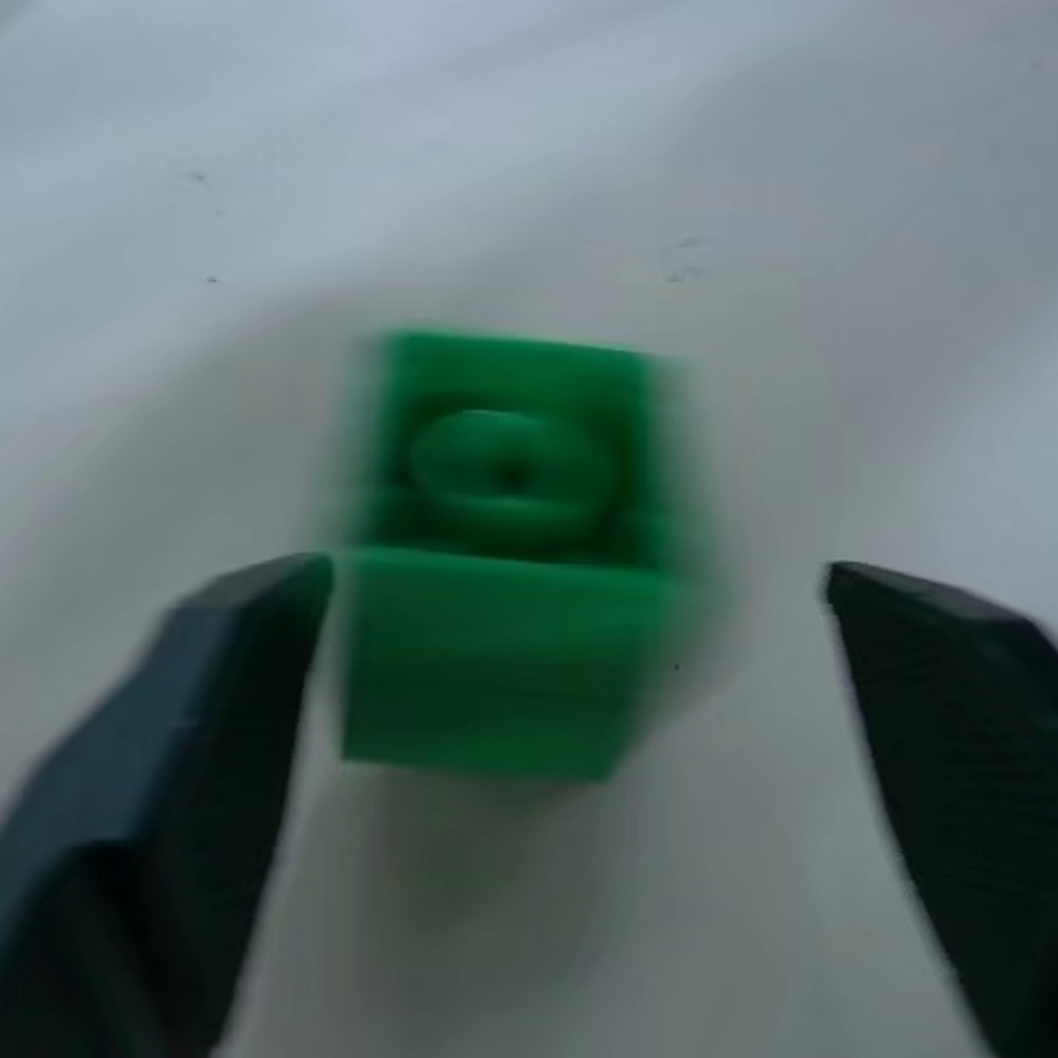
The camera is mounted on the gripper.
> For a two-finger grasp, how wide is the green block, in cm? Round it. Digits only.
3
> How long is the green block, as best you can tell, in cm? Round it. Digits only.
5
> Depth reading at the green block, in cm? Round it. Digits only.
9
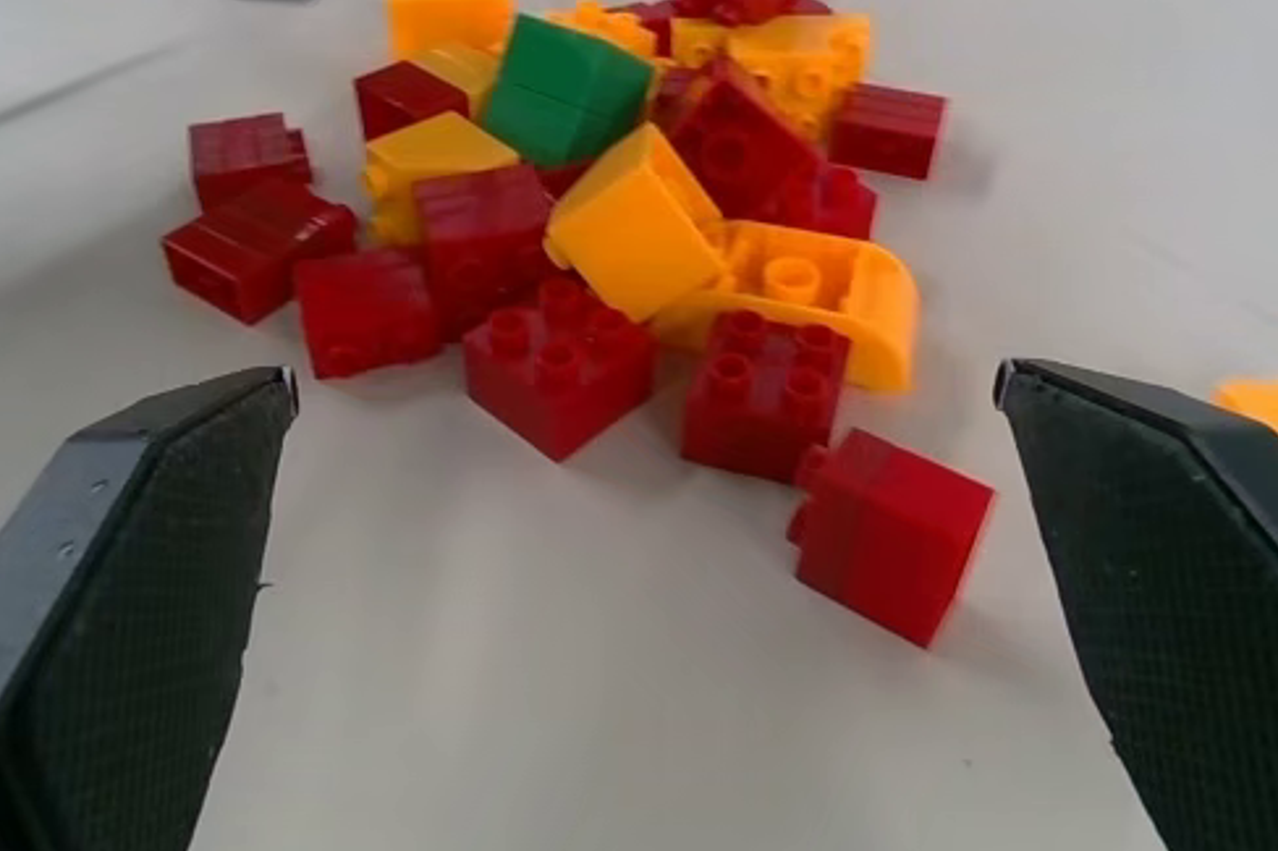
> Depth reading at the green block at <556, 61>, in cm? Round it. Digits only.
29
